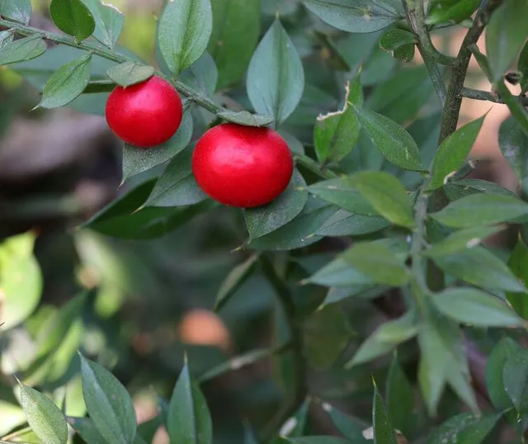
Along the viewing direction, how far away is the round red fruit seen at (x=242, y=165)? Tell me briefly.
I'd estimate 0.127 meters.
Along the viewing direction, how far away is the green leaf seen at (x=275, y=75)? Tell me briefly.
I'd estimate 0.143 meters.
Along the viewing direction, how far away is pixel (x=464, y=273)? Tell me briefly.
I'd estimate 0.109 meters.
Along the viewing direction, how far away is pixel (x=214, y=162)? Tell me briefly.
I'd estimate 0.127 meters.
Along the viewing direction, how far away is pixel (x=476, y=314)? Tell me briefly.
I'd estimate 0.103 meters.
